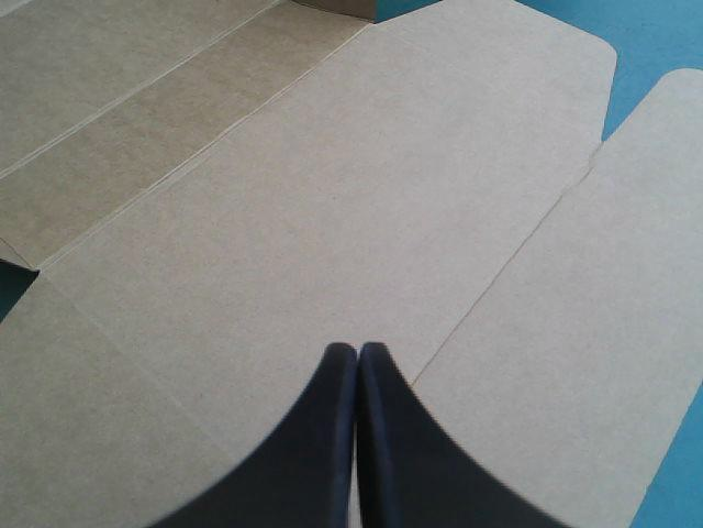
Query: Please report the distance between the lens and the surface at (442, 380). Use m. Tell me briefly.
Result: Approximately 0.25 m.
Query: Is the surface at (446, 327) located more distant from the camera compared to the surface at (551, 99)? (yes/no)
Result: no
Query: How far away from the viewer does the surface at (443, 454) sit? Use m. Answer in a sentence.
Result: The surface at (443, 454) sits about 0.08 m away.
Query: Measure the surface at (416, 220) to the surface at (443, 454), straight line. Use m. Tell me briefly.
Result: Approximately 0.23 m.
Query: is the surface at (406, 113) nearer to camera compared to the surface at (416, 220)
(yes/no)
Result: no
